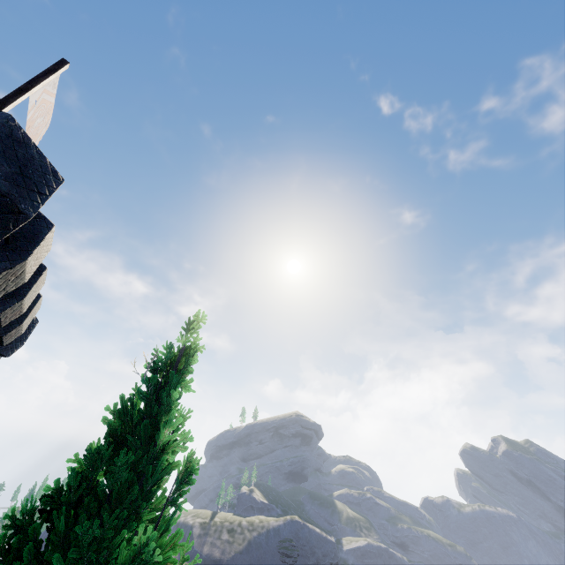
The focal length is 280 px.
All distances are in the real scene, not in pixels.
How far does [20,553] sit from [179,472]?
1.37m

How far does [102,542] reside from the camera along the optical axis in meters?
2.21

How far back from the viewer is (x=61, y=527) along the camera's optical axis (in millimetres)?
2365

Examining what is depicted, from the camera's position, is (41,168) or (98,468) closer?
(98,468)

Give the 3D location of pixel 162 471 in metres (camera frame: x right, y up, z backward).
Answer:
(-1.33, -2.11, -3.15)

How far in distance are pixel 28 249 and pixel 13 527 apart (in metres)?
6.28

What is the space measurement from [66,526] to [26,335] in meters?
13.5

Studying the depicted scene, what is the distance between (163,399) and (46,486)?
3.90 feet

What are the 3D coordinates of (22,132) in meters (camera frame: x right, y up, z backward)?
(-4.69, 2.70, -5.09)

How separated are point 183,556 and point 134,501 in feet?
2.79

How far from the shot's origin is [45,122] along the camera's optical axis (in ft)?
29.5

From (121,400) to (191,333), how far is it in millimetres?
1189

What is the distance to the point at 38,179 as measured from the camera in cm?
540

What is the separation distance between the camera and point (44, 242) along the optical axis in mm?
7070

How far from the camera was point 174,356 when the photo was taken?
4.11m

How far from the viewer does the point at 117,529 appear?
2.43 meters

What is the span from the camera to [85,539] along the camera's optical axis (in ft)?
7.06

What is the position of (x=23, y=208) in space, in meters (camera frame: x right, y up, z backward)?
(-4.73, 1.35, -5.16)

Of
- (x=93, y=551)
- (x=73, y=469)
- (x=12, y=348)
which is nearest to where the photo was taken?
(x=93, y=551)

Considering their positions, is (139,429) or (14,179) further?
(14,179)

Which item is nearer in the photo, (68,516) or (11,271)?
(68,516)

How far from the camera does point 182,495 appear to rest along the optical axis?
3176 mm

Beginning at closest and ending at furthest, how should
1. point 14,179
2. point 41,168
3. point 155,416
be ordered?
point 155,416 → point 14,179 → point 41,168
